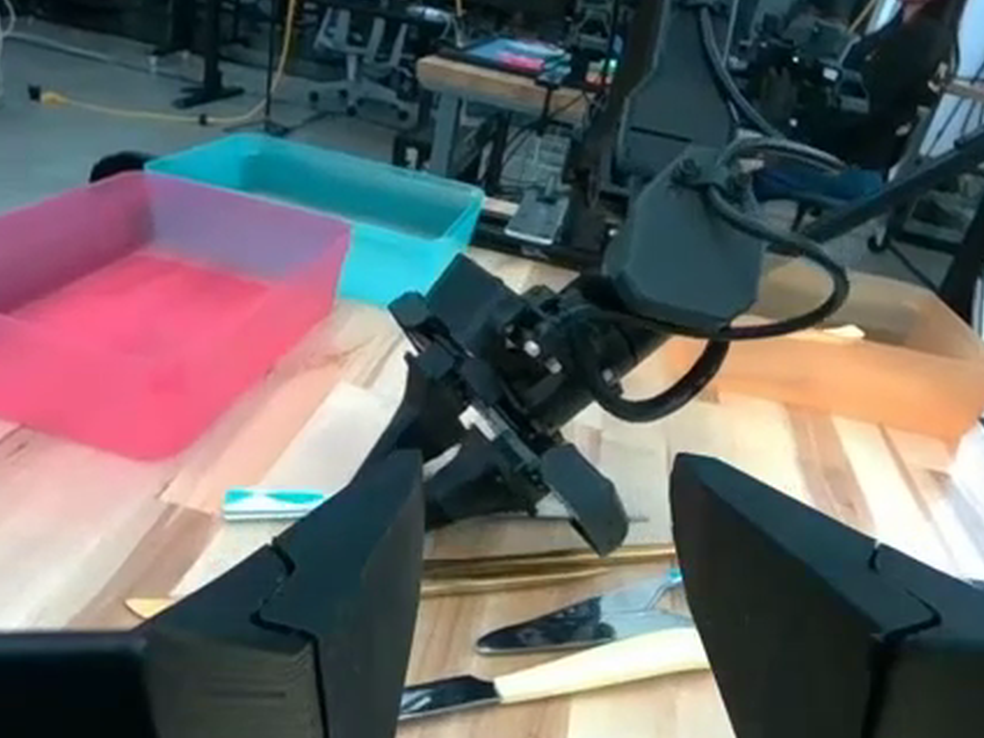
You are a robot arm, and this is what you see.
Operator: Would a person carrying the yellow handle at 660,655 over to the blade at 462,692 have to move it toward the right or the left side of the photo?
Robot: Left
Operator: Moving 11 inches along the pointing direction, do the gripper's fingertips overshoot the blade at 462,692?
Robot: Yes
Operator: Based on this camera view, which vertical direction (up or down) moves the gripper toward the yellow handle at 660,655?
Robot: Down
